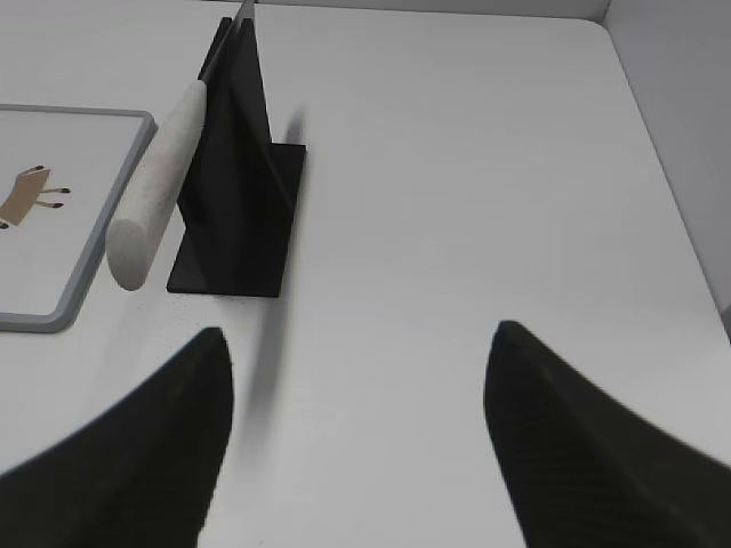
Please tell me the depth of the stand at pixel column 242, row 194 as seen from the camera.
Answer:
38.2 cm
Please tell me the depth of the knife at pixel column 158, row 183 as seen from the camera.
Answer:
25.0 cm
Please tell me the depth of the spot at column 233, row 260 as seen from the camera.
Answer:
37.4 cm
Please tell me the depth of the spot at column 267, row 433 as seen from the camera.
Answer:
32.8 cm
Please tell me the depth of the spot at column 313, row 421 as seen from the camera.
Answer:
33.3 cm
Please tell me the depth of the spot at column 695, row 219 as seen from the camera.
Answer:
42.8 cm
